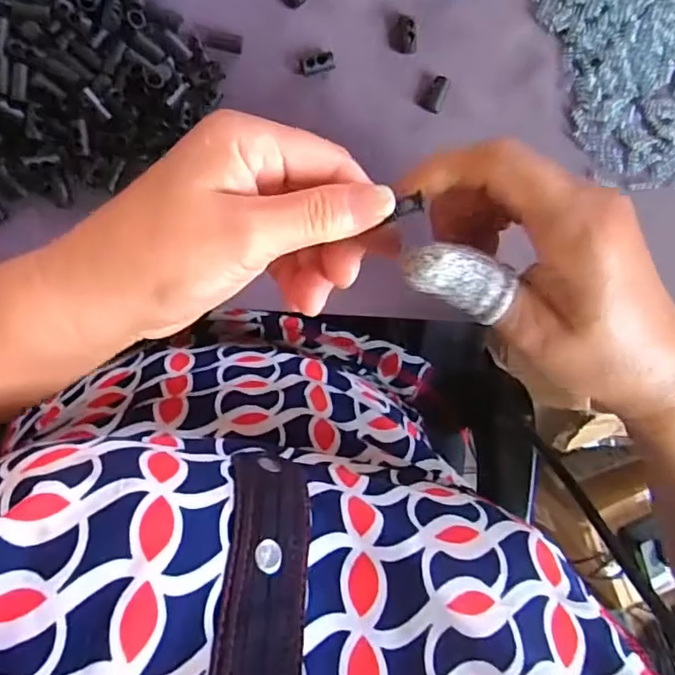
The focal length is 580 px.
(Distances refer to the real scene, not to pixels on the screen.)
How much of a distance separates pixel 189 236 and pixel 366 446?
0.16 meters

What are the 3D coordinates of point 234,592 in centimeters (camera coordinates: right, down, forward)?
(-3.4, 8.4, 19.2)

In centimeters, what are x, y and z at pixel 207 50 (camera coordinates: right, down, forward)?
(-6.8, -15.1, 29.6)

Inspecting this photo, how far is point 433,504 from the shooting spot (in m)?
0.24

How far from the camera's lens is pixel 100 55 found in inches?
11.26

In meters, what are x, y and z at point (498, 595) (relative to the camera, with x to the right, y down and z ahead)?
(0.059, 0.094, 0.218)

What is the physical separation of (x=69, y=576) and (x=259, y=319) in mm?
247

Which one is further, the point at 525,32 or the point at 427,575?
the point at 525,32

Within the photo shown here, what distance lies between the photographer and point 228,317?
1.302 ft

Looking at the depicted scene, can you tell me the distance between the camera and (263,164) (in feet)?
0.68

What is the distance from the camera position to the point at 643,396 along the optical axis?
0.23 meters

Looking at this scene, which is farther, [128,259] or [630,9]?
[630,9]

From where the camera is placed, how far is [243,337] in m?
0.40

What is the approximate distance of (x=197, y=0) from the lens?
29.4 centimetres

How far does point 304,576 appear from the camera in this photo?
205 millimetres

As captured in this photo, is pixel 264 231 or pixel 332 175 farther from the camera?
pixel 332 175

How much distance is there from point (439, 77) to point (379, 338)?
0.18 m

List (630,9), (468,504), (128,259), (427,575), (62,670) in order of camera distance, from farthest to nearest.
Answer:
(630,9), (468,504), (427,575), (128,259), (62,670)

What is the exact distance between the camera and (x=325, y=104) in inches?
12.19

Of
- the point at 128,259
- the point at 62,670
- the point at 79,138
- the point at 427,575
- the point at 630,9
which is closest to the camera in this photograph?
the point at 62,670

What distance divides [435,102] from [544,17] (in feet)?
0.25

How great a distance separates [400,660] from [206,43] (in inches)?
11.58
